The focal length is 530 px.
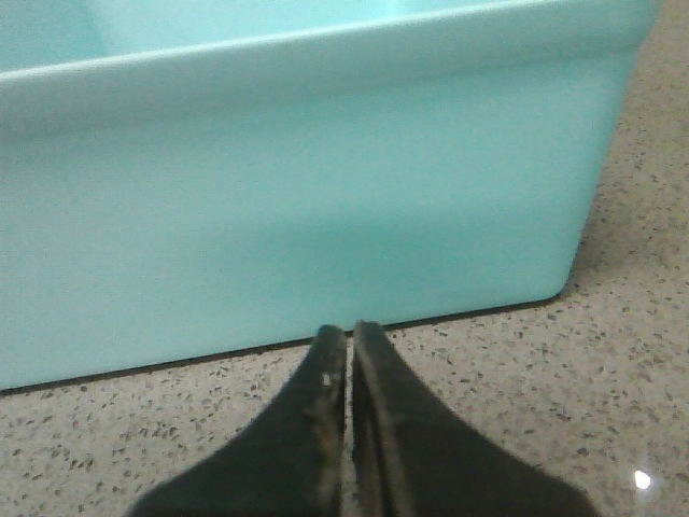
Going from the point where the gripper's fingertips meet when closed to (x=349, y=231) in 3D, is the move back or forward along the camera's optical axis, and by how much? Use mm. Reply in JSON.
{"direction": "forward", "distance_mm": 35}

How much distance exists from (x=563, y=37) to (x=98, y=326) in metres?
0.150

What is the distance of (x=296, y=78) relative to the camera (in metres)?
0.120

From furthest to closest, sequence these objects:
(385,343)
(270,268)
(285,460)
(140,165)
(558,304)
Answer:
(558,304) → (270,268) → (140,165) → (385,343) → (285,460)

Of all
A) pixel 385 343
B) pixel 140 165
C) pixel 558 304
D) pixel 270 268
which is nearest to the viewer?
pixel 385 343

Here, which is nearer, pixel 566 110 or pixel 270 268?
pixel 566 110

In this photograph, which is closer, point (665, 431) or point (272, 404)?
point (272, 404)

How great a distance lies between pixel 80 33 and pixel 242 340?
290 mm

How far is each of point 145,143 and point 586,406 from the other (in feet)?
0.457

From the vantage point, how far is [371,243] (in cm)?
15.5

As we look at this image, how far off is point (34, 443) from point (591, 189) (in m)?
0.184

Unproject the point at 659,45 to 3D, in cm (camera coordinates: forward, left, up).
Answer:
(38.6, -22.6, 13.8)

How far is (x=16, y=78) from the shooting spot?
11.4 centimetres

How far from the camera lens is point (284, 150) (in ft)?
0.433

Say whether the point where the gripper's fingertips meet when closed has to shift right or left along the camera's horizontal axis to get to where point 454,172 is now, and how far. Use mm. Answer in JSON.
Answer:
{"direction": "right", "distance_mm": 30}

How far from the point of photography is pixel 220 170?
13.3 cm

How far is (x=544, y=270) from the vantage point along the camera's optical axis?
0.172 meters

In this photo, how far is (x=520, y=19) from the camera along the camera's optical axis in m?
0.118

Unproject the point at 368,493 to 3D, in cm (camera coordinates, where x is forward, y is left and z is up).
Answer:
(8.2, -0.4, -3.9)

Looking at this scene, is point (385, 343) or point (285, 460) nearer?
point (285, 460)

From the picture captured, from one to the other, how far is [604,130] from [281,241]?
92mm

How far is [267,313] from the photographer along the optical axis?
0.556ft

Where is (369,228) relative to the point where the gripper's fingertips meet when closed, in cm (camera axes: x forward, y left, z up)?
(3.5, -0.7, 3.5)

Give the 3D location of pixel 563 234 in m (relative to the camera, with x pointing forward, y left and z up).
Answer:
(0.163, -0.067, 0.001)

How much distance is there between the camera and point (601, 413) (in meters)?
0.152

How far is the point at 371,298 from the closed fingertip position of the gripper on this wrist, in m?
0.057

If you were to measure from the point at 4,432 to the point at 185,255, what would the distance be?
8.7 cm
